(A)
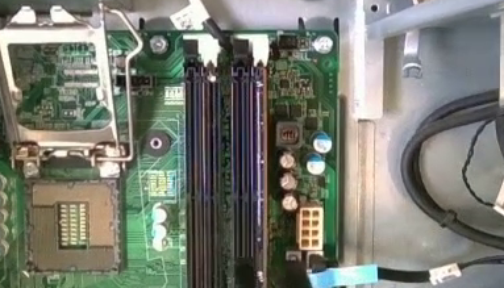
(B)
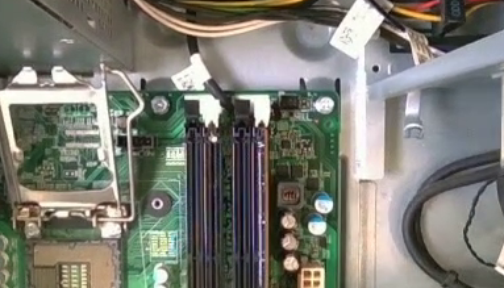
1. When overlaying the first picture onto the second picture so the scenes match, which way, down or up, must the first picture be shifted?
down
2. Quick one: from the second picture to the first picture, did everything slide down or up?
up
